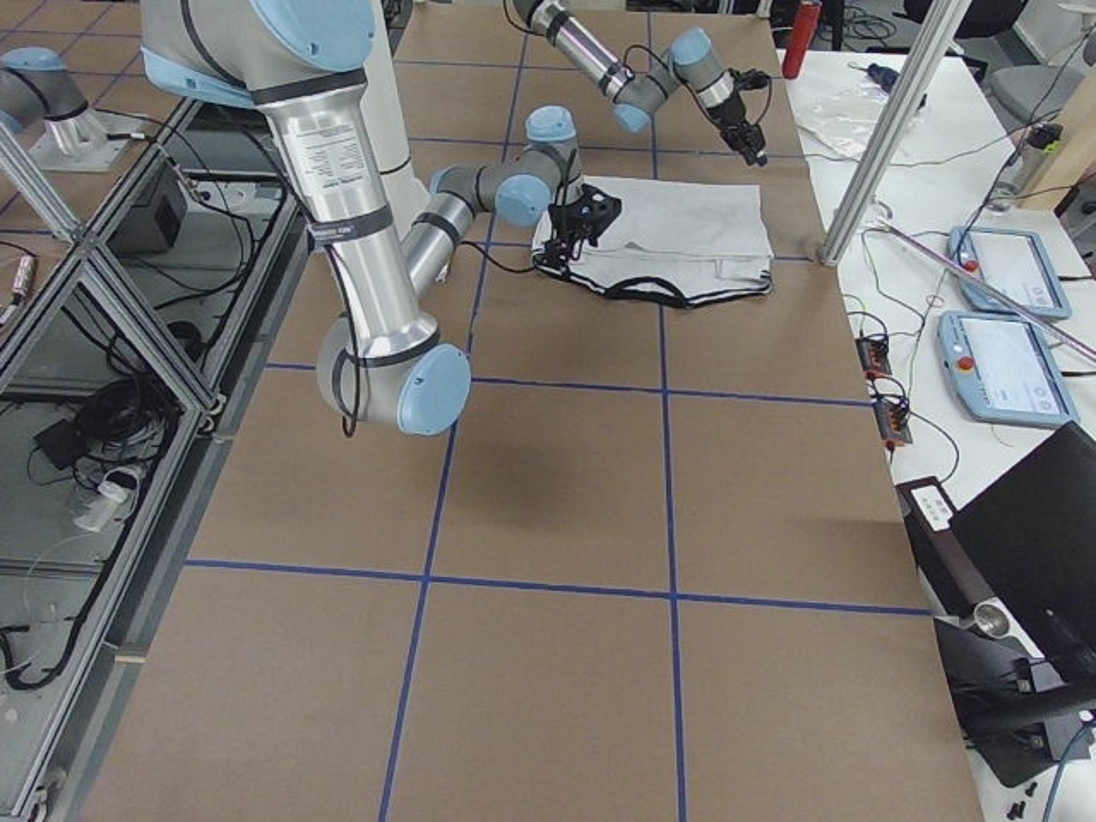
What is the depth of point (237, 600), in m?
1.004
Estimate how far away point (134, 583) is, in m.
1.826
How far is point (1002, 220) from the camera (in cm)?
170.2
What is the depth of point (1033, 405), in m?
1.316
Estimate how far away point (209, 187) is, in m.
2.752
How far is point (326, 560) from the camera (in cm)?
103.6
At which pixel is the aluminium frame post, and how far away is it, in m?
(941, 28), 1.014 m
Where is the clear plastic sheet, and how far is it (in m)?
(846, 115), 1.970 m
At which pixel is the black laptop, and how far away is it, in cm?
(1031, 535), 86.7 cm
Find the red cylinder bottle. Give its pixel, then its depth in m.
(805, 24), 1.970 m
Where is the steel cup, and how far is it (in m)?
(992, 617), 1.055 m
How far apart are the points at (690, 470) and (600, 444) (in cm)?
16.9
